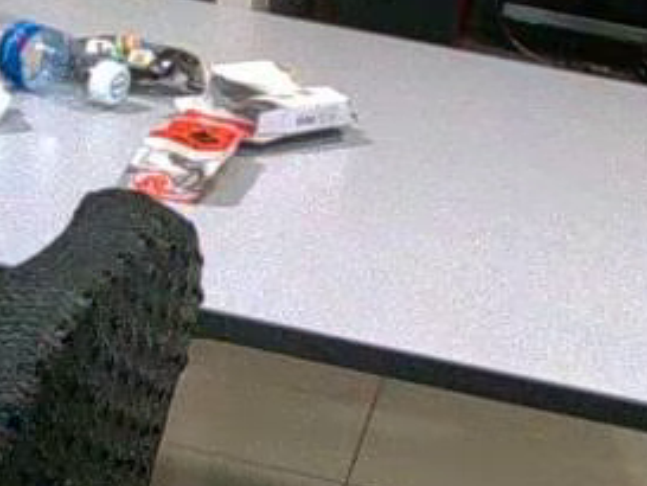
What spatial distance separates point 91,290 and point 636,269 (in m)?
0.534

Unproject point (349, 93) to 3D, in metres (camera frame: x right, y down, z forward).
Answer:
(0.023, -0.133, 0.851)

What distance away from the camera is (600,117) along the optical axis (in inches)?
35.07

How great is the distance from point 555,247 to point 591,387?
161mm

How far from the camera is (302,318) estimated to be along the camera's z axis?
0.472 m

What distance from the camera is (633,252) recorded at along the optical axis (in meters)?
0.591

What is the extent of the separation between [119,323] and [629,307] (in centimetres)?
47.7

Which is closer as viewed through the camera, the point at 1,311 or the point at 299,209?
the point at 1,311

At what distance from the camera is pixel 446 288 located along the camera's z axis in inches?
20.40

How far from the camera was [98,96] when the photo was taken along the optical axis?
70.5 cm

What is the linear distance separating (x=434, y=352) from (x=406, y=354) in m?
0.013

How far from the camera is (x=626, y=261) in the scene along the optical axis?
0.578 m

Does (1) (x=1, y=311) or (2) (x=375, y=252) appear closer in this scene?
(1) (x=1, y=311)

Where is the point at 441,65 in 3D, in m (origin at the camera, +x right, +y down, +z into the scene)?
(0.125, -0.189, 1.002)

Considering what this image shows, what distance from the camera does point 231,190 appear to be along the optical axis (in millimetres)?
603

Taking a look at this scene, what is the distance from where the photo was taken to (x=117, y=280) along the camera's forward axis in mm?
81

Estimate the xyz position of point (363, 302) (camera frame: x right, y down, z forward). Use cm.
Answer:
(2.1, 2.9, 49.4)

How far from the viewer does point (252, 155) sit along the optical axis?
2.187 ft

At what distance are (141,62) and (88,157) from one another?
15.7 cm

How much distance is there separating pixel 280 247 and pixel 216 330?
0.083 meters
